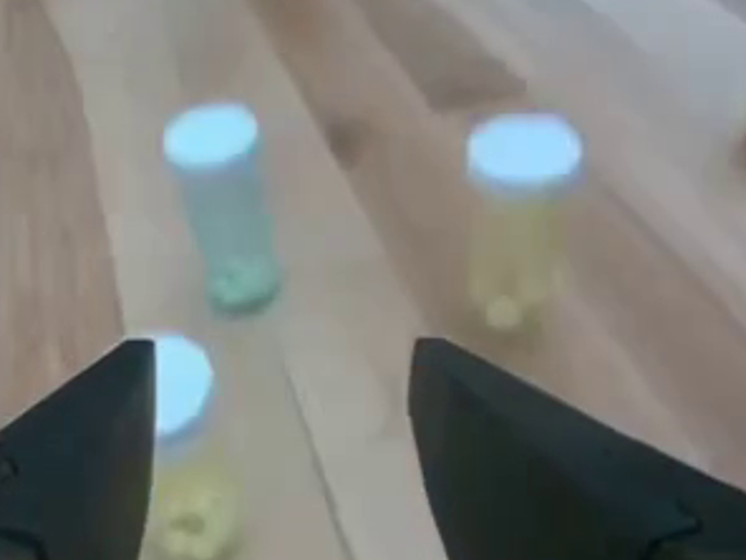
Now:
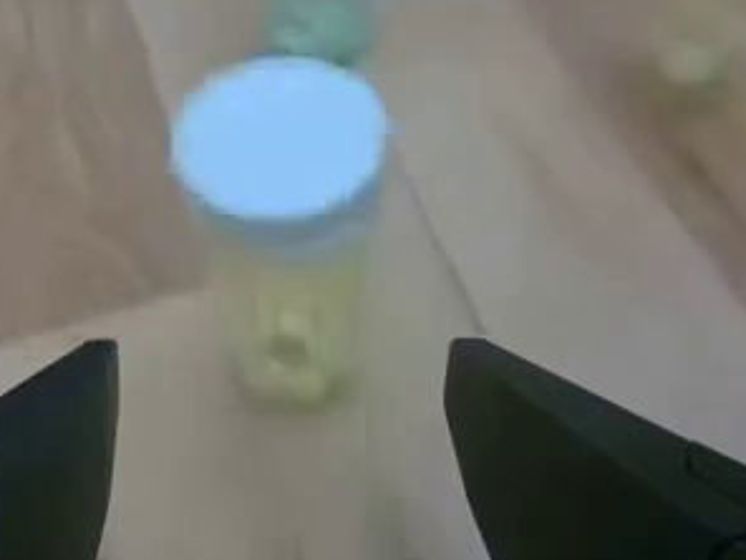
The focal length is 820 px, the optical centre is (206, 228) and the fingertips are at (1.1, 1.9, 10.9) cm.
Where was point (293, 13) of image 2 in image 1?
[225, 270]
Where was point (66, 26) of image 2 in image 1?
[62, 267]
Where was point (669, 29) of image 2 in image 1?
[487, 286]
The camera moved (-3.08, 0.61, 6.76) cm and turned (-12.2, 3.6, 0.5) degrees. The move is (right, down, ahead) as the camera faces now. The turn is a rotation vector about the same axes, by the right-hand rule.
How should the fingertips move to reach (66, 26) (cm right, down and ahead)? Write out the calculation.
Same point in image 1: (62, 267)
Lens distortion: small
Corrected for the turn = (62, 267) rotated by (12.2, -3.6, -0.5) degrees = (5, 92)
Disparity in y = 92 - 26 = 66 px
Pixels from centre = 92 - 228 = -136 px
Depth = (focal length * move down - pixels from centre * move ahead) / disparity = (820 * 0.61 - (-136) * 6.76) / 66 = (500.2 - (-919.36)) / 66 = 1419.56 / 66 = 21.5 cm
Right of the camera = (x - centre x) * depth / focal length = (66 - 206) * 21.5 / 820 = -3.7 cm
Down from the camera = (y - centre y) * depth / focal length = (26 - 228) * 21.5 / 820 = -5.3 cm
Offset = (right, down, depth) - fingertips = (-3.7, -5.3, 21.5) - (1.1, 1.9, 10.9) = (-4.8, -7.2, 10.6) cm
Is that point where the fingertips would close? no
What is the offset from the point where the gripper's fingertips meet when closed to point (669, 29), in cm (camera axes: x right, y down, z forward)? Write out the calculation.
Same point in image 1: (487, 286)
Lens distortion: small
Corrected for the turn = (487, 286) rotated by (12.2, -3.6, -0.5) degrees = (432, 109)
Disparity in x = 432 - 669 = -237 px
Pixels from centre = 432 - 206 = 226 px
Depth = (focal length * move right - pixels from centre * move ahead) / disparity = (820 * (-3.08) - 226 * 6.76) / (-237) = (-2525.6 - 1527.76) / (-237) = -4053.36 / (-237) = 17.1 cm
Right of the camera: about 9.8 cm
Down from the camera: about -4.2 cm
Offset = (right, down, depth) - fingertips = (9.8, -4.2, 17.1) - (1.1, 1.9, 10.9) = (8.7, -6.1, 6.2) cm
Is that point where the fingertips would close? no
